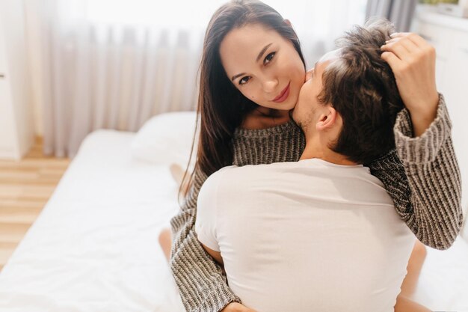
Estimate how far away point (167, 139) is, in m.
2.434
